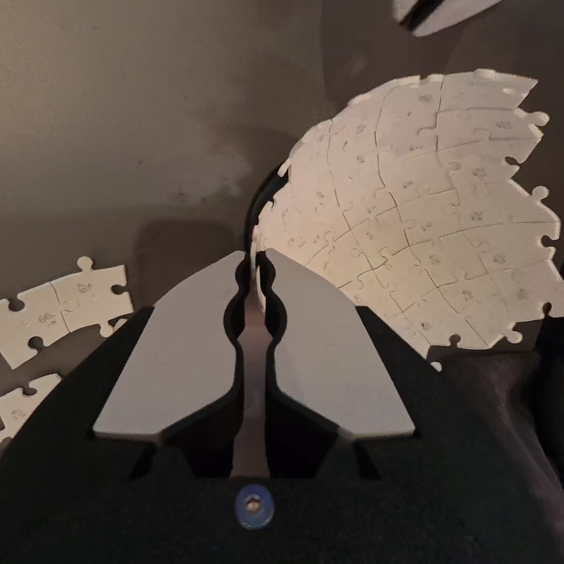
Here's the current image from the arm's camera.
Prompt: How far is pixel [45, 22] to pixel [507, 275], in metres? Answer in a sentence.
Response: The estimated distance from pixel [507, 275] to pixel [45, 22] is 0.214m.

Prompt: Depth check: is pixel [312, 294] in front of pixel [512, 373] from the camera's point of view?
Response: yep

Prompt: Give the 3D distance separating pixel [105, 160] and pixel [426, 529]. Measure in metres. Answer in a sentence.
Response: The estimated distance from pixel [426, 529] to pixel [105, 160] is 0.151m.

Prompt: I want to know how far pixel [512, 373] is from pixel [312, 294]. Measure in metres. Answer in a sentence.
Response: From pixel [512, 373] to pixel [312, 294] it is 0.296m.

Prompt: Quick one: depth of pixel [507, 275], in metres? Answer in a sentence.
Response: The picture puts pixel [507, 275] at a depth of 0.161m.

Prompt: Is distance camera to pixel [520, 299] smaller than 0.1m?
Response: nope

Prompt: Which object has the greater depth, pixel [426, 529] or pixel [45, 22]? Answer in a sentence.
Response: Of pixel [426, 529] and pixel [45, 22], the one farther from the camera is pixel [45, 22].

